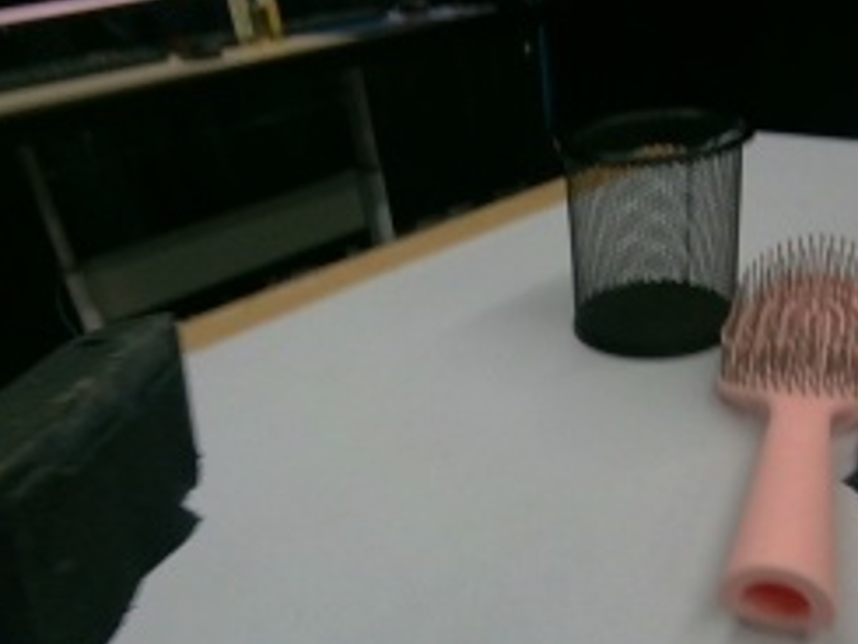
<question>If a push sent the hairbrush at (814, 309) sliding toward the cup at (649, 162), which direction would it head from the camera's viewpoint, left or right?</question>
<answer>Left</answer>
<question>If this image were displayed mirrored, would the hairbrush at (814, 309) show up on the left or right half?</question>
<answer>Left</answer>
